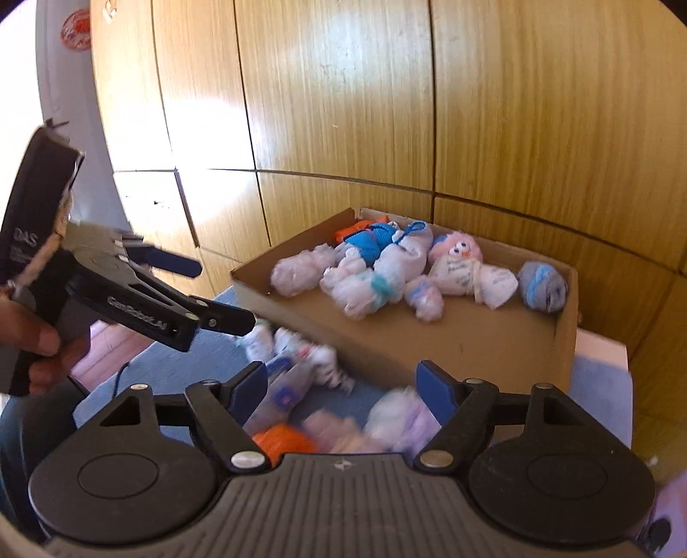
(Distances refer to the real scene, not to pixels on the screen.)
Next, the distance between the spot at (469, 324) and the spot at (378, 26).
33.6 centimetres

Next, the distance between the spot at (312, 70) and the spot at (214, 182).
33.3 centimetres

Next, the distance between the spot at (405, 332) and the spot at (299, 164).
30.4 centimetres

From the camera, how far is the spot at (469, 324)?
26.8 centimetres

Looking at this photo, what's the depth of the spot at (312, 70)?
33.8 centimetres

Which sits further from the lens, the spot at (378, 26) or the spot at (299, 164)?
the spot at (299, 164)

